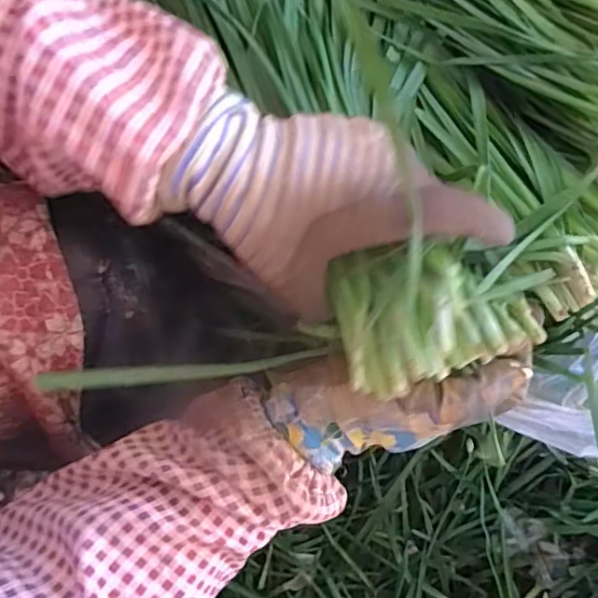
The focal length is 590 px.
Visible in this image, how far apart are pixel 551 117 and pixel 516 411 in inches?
8.07

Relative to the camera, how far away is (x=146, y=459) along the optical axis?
0.312 metres

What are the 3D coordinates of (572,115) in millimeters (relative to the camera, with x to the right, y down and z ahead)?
(188, -123, 391)

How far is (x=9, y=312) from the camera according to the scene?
13.66 inches

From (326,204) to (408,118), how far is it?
0.132 meters

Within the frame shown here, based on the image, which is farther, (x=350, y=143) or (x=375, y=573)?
(x=375, y=573)

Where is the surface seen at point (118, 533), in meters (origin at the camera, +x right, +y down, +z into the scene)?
(-0.086, 0.117, 0.293)

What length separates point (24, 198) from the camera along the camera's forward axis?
0.359 meters

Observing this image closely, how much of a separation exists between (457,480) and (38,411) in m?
0.440

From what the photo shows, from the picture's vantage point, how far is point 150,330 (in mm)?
386

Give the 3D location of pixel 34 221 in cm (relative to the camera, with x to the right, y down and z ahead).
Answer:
(-14.2, -4.0, 35.3)

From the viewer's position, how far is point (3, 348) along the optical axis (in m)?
0.348

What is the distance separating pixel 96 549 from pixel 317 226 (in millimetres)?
189

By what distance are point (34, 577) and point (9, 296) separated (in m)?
0.149

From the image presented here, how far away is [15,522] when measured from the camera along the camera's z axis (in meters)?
0.328

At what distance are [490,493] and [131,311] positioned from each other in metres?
0.433

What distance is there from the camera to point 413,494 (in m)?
0.643

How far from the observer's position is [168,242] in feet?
1.337

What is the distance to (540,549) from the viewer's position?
0.545 meters

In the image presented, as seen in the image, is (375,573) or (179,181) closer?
(179,181)
